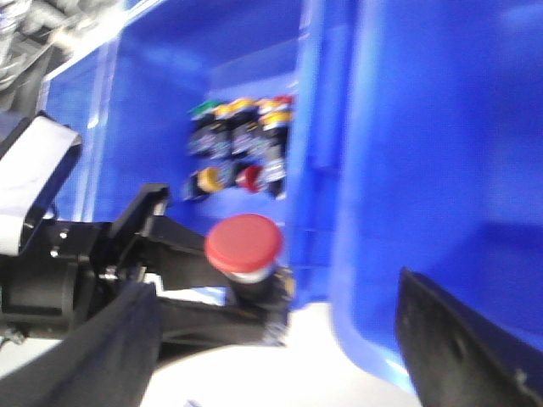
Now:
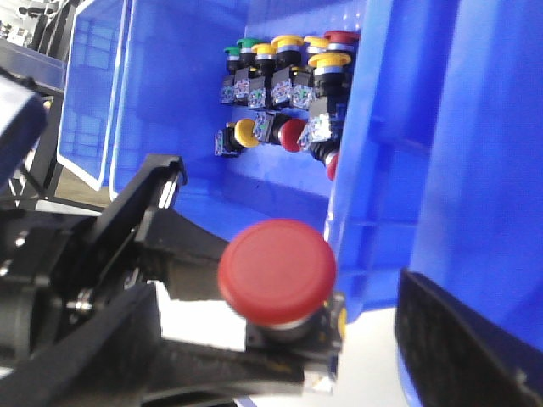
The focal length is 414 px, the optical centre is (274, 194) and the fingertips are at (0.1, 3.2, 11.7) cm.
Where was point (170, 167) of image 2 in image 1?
[161, 192]
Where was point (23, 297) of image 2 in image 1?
[69, 269]
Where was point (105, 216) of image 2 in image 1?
[118, 222]
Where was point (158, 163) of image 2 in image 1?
[151, 189]
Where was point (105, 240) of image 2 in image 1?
[119, 238]
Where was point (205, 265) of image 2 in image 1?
[193, 253]
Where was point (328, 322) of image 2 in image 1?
[280, 285]
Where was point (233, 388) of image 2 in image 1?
[216, 333]
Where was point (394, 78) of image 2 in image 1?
[321, 127]
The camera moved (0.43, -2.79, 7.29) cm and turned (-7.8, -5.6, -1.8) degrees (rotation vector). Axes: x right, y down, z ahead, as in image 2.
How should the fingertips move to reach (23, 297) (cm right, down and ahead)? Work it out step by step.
Same point in image 1: (69, 269)
Lens distortion: small
With the camera's turn undone = (69, 269) rotated by (7.8, 5.6, 1.8) degrees = (118, 204)
Disparity in x = 118 − 23 = 95 px
Pixels from centre = 118 − 274 = -156 px
Depth = (focal length × move right − pixels from centre × move ahead) / disparity = (414 × 0.43 − (-156) × 7.29) / 95 = (178.02 − (-1137.24)) / 95 = 1315.26 / 95 = 13.8 cm
Right of the camera = (x − centre x) × depth / focal length = (23 − 274) × 13.8 / 414 = -8.4 cm
Down from the camera = (y − centre y) × depth / focal length = (297 − 194) × 13.8 / 414 = 3.4 cm
Offset = (right, down, depth) − fingertips = (-8.4, 3.4, 13.8) − (0.1, 3.2, 11.7) = (-8.5, 0.2, 2.1) cm
Would closing now pinch that exact spot? no
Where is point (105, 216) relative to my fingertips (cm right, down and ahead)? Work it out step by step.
Same point in image 1: (118, 222)
Lens distortion: small
With the camera's turn undone = (118, 222) rotated by (7.8, 5.6, 1.8) degrees = (163, 161)
Disparity in x = 163 − 105 = 58 px
Pixels from centre = 163 − 274 = -111 px
Depth = (focal length × move right − pixels from centre × move ahead) / disparity = (414 × 0.43 − (-111) × 7.29) / 58 = (178.02 − (-809.19)) / 58 = 987.21 / 58 = 17.0 cm
Right of the camera = (x − centre x) × depth / focal length = (105 − 274) × 17.0 / 414 = -6.9 cm
Down from the camera = (y − centre y) × depth / focal length = (216 − 194) × 17.0 / 414 = 0.9 cm
Offset = (right, down, depth) − fingertips = (-6.9, 0.9, 17.0) − (0.1, 3.2, 11.7) = (-7.0, -2.3, 5.3) cm
Would closing now pinch that exact spot? no
